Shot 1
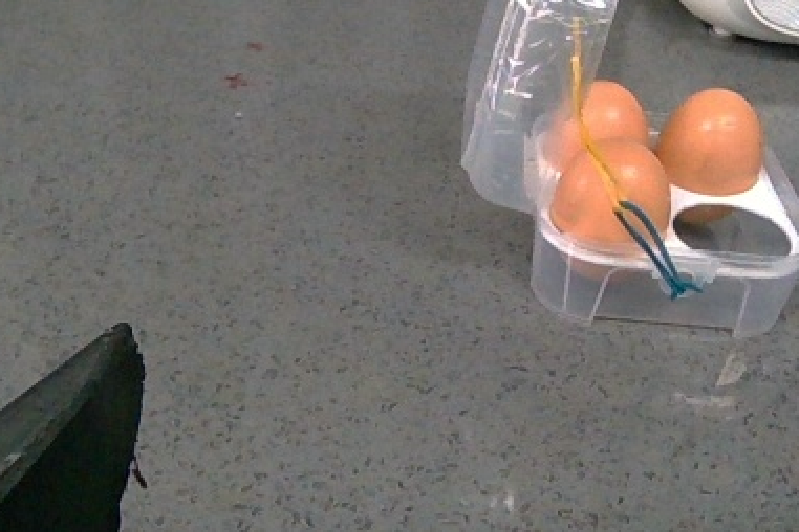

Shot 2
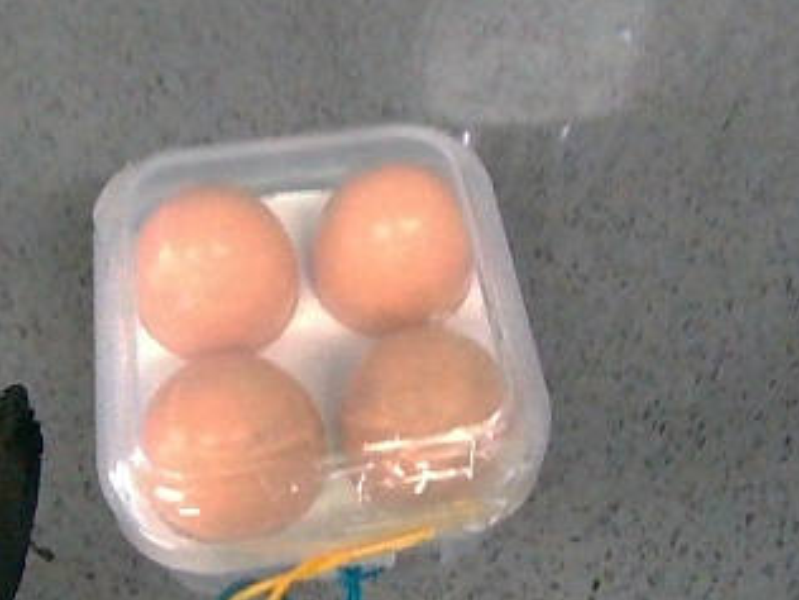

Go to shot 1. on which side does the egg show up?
Right
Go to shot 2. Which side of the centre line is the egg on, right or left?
Left
